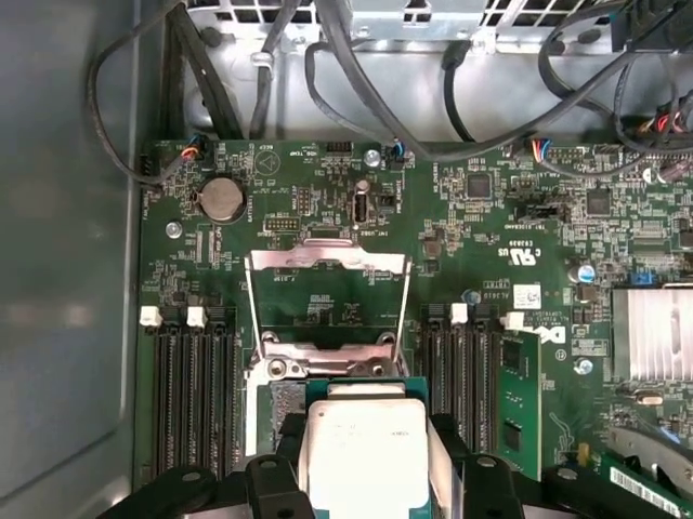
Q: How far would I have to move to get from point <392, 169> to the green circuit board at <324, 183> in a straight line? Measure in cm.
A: 3.3 cm.
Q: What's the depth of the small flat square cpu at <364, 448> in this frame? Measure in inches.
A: 6.0 in.
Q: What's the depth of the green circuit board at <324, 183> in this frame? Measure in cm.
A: 20.7 cm.
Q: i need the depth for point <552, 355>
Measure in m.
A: 0.202 m.
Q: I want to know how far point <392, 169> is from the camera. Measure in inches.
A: 8.1 in.
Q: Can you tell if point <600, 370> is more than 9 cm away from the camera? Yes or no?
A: Yes.
